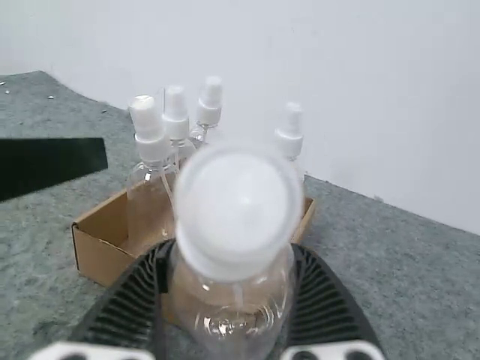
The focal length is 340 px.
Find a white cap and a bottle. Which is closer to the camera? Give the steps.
White cap: at (208, 109), depth ≈ 30.2 cm
Bottle: at (219, 239), depth ≈ 8.2 cm
Comparison: 8.2 < 30.2
Closer: bottle
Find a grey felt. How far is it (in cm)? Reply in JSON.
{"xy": [409, 268], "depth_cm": 34.4}
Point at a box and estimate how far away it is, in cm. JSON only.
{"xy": [100, 230], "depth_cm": 27.9}
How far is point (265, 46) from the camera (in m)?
0.434
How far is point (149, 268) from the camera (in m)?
0.110
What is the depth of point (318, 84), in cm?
42.4
